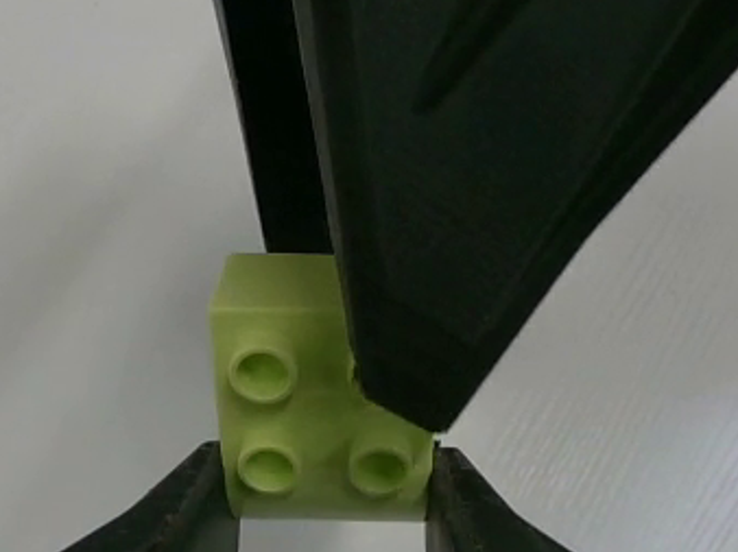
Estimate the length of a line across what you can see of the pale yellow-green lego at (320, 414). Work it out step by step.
Real span ~ 4.0 cm
Opposite edges: (320, 256), (320, 518)
Apparent span = 518 - 256 = 262 px
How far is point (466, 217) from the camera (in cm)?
9.0
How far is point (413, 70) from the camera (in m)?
0.084
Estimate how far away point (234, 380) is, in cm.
11.6
